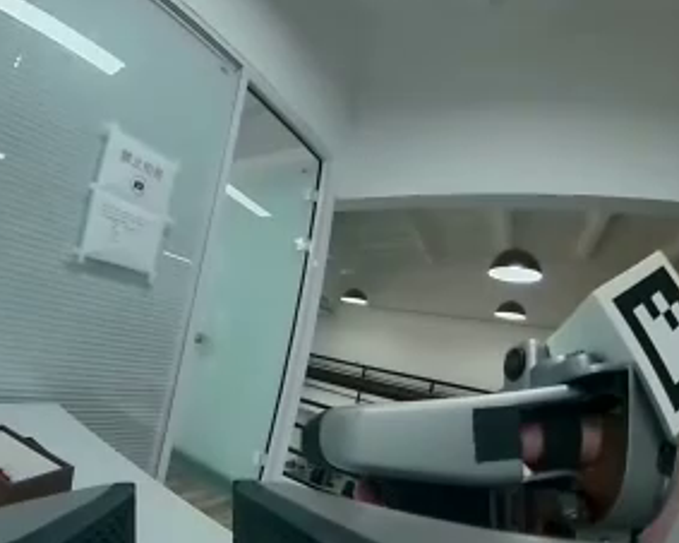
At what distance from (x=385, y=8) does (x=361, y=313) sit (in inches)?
138.63

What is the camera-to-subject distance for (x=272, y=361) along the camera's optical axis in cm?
211.4

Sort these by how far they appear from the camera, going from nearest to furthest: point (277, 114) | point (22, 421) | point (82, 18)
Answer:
point (22, 421), point (82, 18), point (277, 114)

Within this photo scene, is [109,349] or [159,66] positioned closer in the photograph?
[109,349]

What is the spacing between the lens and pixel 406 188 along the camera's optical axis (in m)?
2.454

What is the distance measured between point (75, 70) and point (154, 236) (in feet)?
2.125

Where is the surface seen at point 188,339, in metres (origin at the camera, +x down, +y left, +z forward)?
(0.280, 0.603, 1.373)

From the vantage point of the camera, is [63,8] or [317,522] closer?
[317,522]

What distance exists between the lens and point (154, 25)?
1178 millimetres

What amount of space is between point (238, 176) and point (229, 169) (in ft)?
0.593

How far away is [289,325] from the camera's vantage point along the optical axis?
2.271 metres

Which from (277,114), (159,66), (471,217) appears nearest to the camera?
(159,66)

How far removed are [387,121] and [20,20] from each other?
2323mm

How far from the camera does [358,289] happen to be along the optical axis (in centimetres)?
504.7

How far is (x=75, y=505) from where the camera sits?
2.63 inches

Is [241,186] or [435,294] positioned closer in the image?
[241,186]

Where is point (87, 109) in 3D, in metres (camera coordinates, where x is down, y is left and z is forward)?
(-0.565, 0.761, 0.937)

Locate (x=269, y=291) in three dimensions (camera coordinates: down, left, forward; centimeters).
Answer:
(11.4, 38.7, 205.9)

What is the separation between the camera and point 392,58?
278.3cm

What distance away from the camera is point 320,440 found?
5.15 inches

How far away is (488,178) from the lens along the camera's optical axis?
226.4cm

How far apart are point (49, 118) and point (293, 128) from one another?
1521mm

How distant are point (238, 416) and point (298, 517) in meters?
1.975
